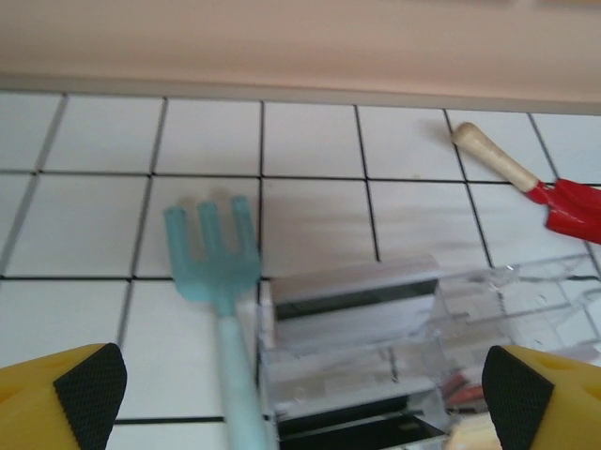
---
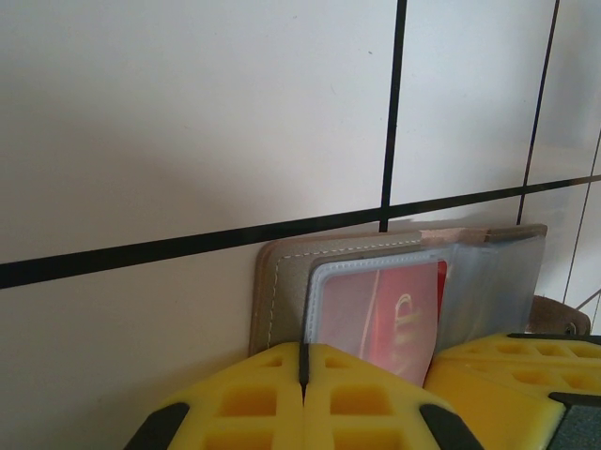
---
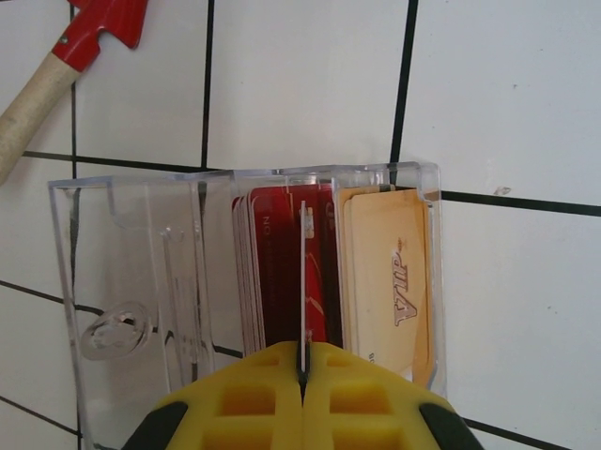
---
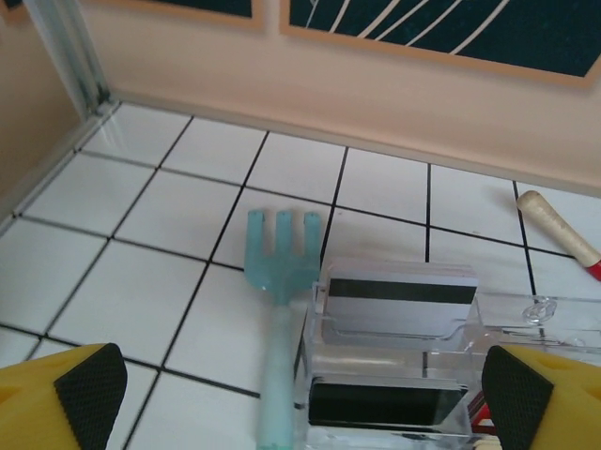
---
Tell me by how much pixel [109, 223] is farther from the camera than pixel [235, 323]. About 0.055 m
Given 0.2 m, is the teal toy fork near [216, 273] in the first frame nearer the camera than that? No
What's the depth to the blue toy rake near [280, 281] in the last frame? About 0.307 m
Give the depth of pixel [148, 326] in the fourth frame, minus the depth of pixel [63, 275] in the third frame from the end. 0.239 m
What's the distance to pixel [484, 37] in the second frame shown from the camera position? About 0.123 m
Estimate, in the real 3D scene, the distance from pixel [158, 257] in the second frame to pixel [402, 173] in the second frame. About 0.074 m
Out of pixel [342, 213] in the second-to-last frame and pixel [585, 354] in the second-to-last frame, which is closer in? Pixel [342, 213] in the second-to-last frame
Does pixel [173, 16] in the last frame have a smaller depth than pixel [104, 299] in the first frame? No
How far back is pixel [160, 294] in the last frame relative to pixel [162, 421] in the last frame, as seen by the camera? About 0.059 m
